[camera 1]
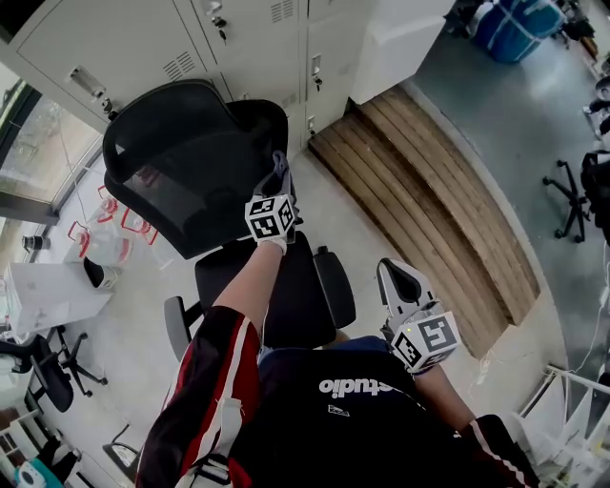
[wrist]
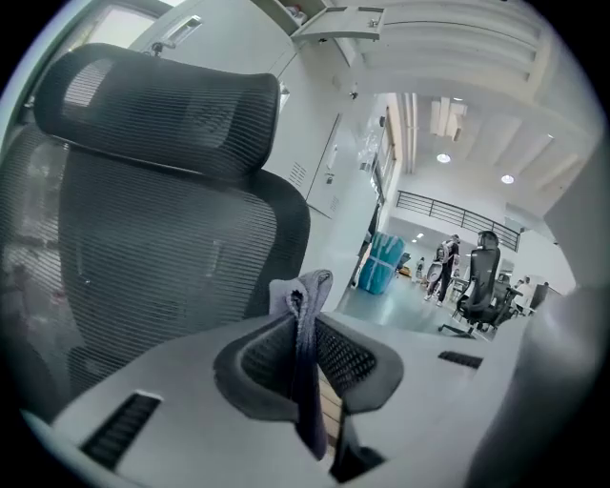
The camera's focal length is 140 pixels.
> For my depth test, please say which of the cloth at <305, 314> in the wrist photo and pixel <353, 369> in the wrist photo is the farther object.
The cloth at <305, 314> in the wrist photo.
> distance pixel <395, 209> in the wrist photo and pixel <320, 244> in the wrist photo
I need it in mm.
6834mm.
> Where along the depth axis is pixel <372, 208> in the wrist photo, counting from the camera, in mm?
1121mm.
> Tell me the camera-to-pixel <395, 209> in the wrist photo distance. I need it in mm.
5948mm.
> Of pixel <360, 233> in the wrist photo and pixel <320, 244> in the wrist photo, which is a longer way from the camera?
Pixel <360, 233> in the wrist photo.
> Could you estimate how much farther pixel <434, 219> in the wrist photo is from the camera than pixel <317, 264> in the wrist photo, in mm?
4133mm.
